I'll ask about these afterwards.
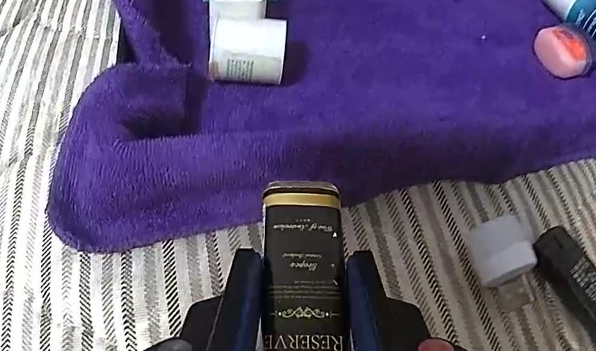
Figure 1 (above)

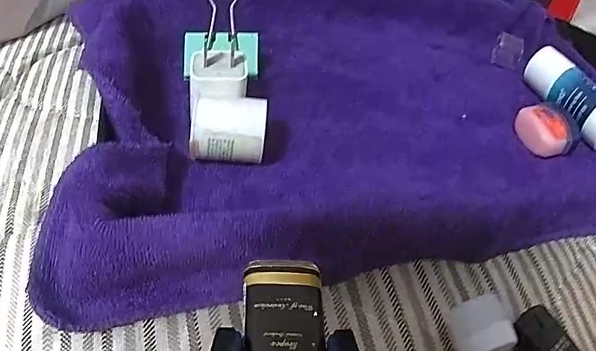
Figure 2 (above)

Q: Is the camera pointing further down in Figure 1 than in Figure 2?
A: yes
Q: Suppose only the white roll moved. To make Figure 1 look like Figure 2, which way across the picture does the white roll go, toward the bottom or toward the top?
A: toward the bottom
